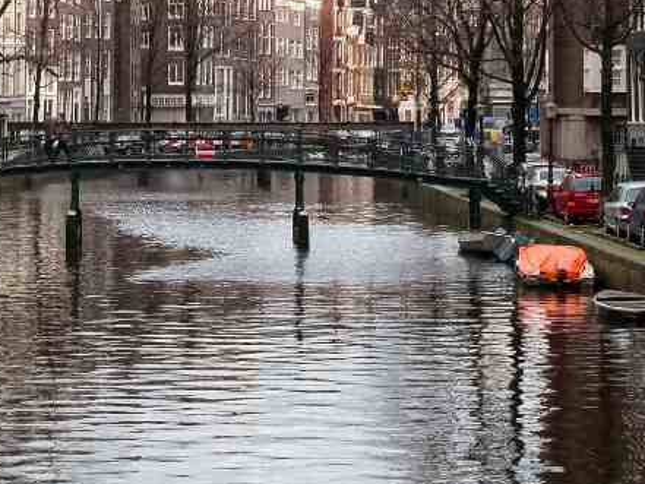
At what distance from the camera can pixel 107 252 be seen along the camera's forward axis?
76.7 metres

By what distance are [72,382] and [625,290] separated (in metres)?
20.7

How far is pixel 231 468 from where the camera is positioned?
108 feet

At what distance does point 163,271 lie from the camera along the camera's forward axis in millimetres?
68889

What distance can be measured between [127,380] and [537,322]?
1341 cm

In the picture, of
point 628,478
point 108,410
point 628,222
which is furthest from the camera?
point 628,222

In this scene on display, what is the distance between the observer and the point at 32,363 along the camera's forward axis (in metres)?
45.3

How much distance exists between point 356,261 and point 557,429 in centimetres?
3629

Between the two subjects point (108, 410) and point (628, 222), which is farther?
point (628, 222)

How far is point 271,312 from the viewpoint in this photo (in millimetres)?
56330

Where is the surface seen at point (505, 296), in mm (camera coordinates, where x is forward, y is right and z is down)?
(61622, 3707, 1103)

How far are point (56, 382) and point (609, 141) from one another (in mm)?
39388

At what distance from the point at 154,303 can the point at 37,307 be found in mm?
2635

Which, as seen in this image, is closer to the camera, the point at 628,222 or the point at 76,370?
the point at 76,370

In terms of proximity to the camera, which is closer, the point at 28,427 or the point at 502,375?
the point at 28,427

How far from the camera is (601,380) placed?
1703 inches

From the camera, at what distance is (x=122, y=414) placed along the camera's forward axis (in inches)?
1500

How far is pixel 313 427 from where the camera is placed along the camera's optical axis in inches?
1452

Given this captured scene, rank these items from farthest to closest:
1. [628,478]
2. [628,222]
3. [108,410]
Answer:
1. [628,222]
2. [108,410]
3. [628,478]

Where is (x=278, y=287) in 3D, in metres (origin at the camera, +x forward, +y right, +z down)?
(63.52, -0.93, 0.96)

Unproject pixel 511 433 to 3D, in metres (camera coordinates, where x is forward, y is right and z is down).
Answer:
(36.60, 2.27, 2.32)

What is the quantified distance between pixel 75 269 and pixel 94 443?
113ft

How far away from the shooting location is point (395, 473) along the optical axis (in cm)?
3282
